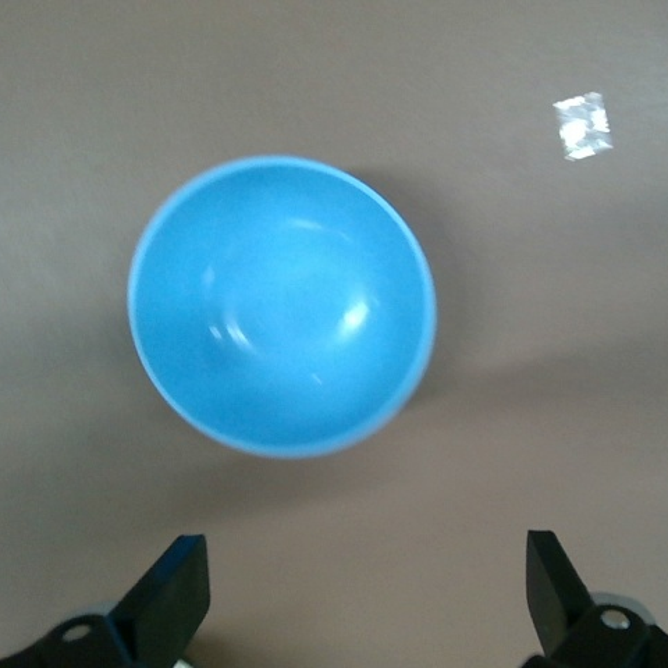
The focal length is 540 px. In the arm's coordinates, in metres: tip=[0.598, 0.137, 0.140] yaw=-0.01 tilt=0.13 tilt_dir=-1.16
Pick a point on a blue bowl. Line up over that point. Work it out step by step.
Blue bowl: pixel (283, 299)
Going straight down, the gripper lands at: (370, 431)
Offset right in the image ≈ -0.044 m
Offset up in the image ≈ 0.059 m
Image right, in the arm's axes = (cos(yaw), sin(yaw)) = (cos(-0.01), sin(-0.01)) = (1.000, -0.010)
Image up, in the arm's axes = (-sin(yaw), cos(yaw)) = (0.010, 1.000)
Move = offset right × image right + offset up × image up = -0.044 × (1.000, -0.010) + 0.059 × (0.010, 1.000) = (-0.043, 0.059) m
New position = tip + move = (0.598, 0.137) + (-0.043, 0.059) = (0.555, 0.196) m
Length of the move = √((-0.043)² + 0.059²) = 0.073 m
Lined up to begin with (within 0.02 m)? 0.073 ≥ 0.02, so no
